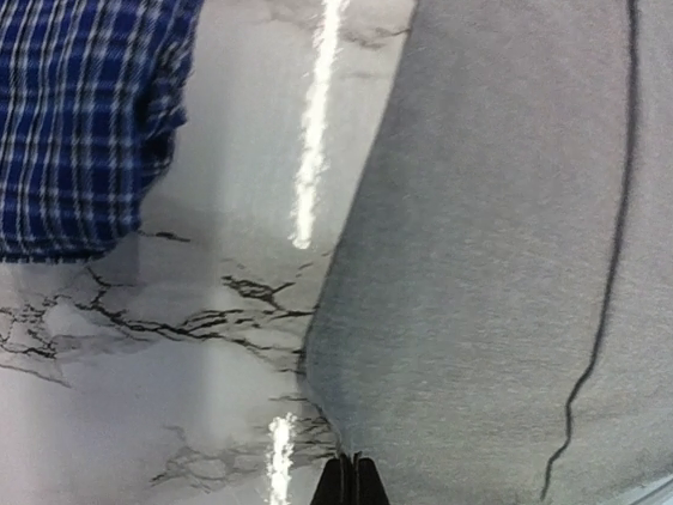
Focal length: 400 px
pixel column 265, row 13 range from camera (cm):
9.0
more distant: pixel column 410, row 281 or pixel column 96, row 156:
pixel column 410, row 281
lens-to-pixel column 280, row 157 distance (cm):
9.8
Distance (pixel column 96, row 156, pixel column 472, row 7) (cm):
11.0
